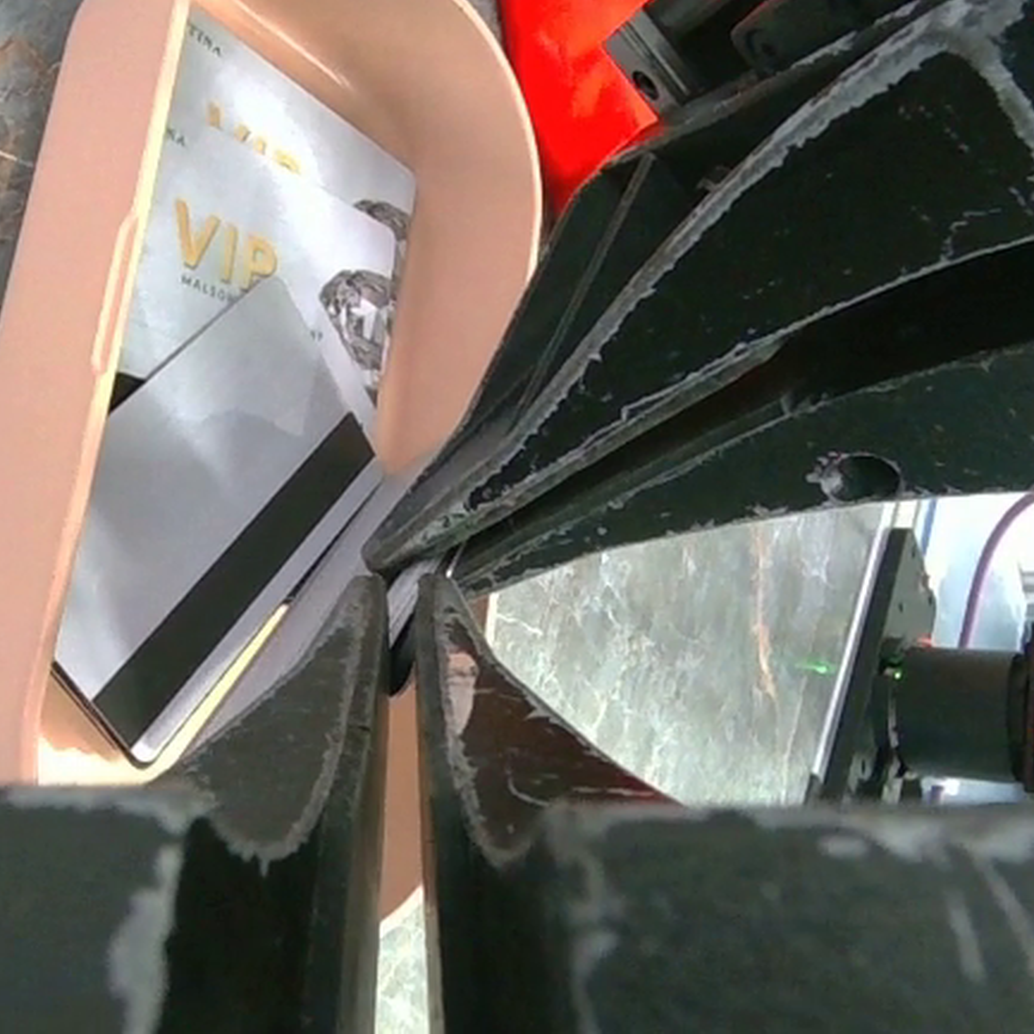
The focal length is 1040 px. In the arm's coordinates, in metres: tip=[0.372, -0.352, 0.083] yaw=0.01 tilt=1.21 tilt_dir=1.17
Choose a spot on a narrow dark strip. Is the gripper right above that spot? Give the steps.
Narrow dark strip: at (175, 650)
Where the gripper would land: (161, 598)
Error right in the image ~ 0.004 m
Error up in the image ~ -0.009 m
Image right, in the arm's axes = (cos(yaw), sin(yaw)) = (cos(0.01), sin(0.01)) = (1.000, 0.010)
Image up, in the arm's axes = (-sin(yaw), cos(yaw)) = (-0.010, 1.000)
Move = error right * image right + error up * image up = 0.004 * (1.000, 0.010) + (-0.009) * (-0.010, 1.000) = (0.004, -0.009) m
New position = tip + move = (0.372, -0.352) + (0.004, -0.009) = (0.376, -0.361) m
Distance to move = sqrt(0.004**2 + (-0.009)**2) = 0.010 m
Lined up (within 0.02 m)? 0.010 < 0.02, so yes
